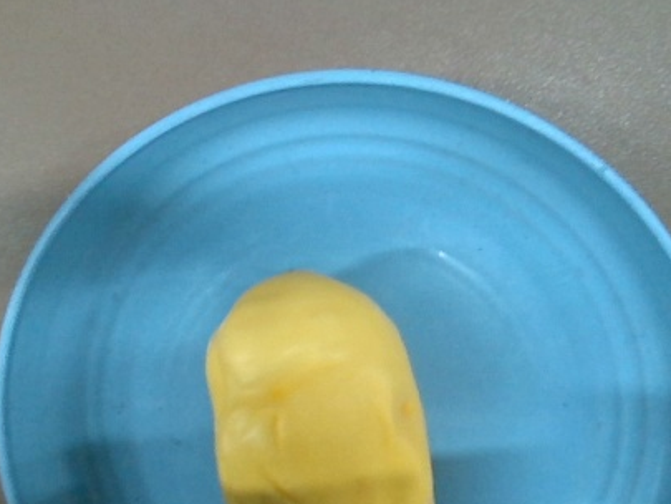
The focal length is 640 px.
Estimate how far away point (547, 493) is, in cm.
18.7
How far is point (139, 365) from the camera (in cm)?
19.3
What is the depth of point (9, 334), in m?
0.175
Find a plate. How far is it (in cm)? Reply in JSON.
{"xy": [542, 322], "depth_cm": 17.9}
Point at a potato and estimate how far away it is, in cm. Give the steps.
Pixel: (323, 443)
Endpoints: (217, 470), (427, 443)
Span in pixels = √((427 − 217)² + (470 − 443)²) = 212 px
Real span ≈ 4.8 cm
Depth = focal length × real span / span in pixels = 640 × 4.8 / 212 = 14.5 cm
